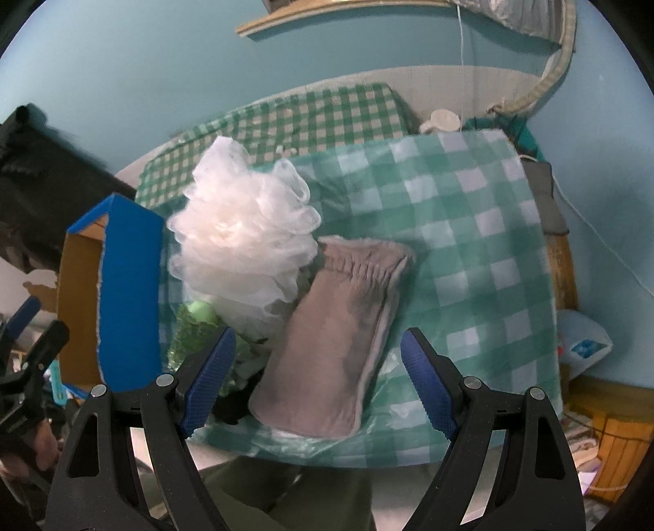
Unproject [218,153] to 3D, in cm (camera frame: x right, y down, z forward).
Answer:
(-9.3, -10.6, 21.0)

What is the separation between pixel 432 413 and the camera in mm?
75

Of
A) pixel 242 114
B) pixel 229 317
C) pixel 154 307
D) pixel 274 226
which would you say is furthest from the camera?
pixel 242 114

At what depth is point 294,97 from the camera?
764mm

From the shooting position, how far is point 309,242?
20.4 centimetres

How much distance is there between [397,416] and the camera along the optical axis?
0.234 metres

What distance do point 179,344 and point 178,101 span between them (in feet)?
2.994

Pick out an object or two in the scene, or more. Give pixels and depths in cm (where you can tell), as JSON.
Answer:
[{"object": "beige mitten", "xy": [339, 334], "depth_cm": 20.9}, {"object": "yellow container", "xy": [617, 440]}, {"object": "white mesh bath puff", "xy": [245, 228]}, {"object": "white cup", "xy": [443, 119], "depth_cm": 73.5}, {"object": "open blue cardboard box", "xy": [131, 286], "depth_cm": 28.6}, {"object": "green checked tablecloth", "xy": [457, 228], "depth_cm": 25.7}]

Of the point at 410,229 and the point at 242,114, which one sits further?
the point at 242,114

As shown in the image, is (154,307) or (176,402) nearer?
(176,402)

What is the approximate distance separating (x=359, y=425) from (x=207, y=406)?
0.631 feet

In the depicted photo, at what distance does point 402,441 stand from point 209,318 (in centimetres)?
25.0

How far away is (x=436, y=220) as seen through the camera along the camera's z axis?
0.266m

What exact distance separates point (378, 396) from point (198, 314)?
8.14 inches

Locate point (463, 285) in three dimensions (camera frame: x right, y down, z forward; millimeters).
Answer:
(163, 22, 244)

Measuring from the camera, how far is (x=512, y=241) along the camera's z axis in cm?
23.3

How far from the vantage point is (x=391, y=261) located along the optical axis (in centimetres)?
21.8

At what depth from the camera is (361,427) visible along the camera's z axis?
0.242 m
